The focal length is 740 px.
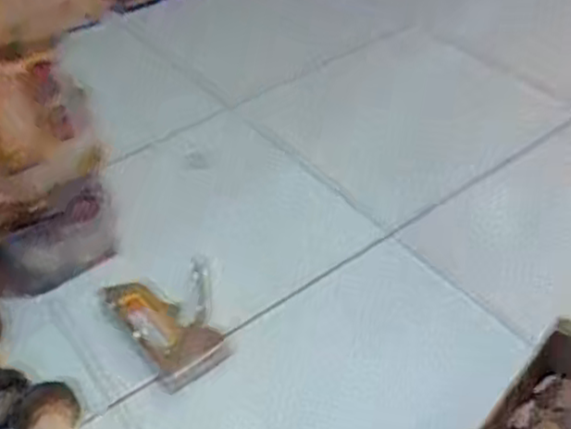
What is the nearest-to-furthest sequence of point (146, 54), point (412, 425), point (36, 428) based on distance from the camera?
point (36, 428)
point (412, 425)
point (146, 54)

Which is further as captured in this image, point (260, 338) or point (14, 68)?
point (260, 338)

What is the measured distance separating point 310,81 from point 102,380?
1.883 ft

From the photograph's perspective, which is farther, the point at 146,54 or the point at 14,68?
the point at 146,54

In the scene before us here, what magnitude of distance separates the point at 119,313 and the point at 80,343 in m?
0.06

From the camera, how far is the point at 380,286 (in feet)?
2.87

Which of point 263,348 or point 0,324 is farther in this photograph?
point 263,348

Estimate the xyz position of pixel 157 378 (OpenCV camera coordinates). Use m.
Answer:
(-0.139, 0.179, 0.814)

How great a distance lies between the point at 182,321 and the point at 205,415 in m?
0.12

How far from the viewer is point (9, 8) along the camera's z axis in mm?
690

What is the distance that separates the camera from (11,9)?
2.266 ft

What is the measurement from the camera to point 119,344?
844 millimetres

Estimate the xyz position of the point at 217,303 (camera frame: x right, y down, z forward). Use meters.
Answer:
(-0.084, 0.111, 0.925)

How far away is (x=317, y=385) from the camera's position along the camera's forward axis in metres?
0.82

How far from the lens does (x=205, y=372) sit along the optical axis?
81.6cm

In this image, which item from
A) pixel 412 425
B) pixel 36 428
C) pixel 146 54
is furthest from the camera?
pixel 146 54

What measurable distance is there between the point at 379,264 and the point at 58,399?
1.350ft

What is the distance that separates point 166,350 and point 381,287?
25.9 centimetres

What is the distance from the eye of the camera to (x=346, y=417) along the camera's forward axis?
80.8 centimetres

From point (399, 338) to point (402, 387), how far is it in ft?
0.18

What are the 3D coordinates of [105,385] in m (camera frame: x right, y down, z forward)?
(-0.194, 0.185, 0.810)

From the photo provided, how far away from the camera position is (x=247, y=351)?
2.717 ft

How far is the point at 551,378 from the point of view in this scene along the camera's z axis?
0.60 metres
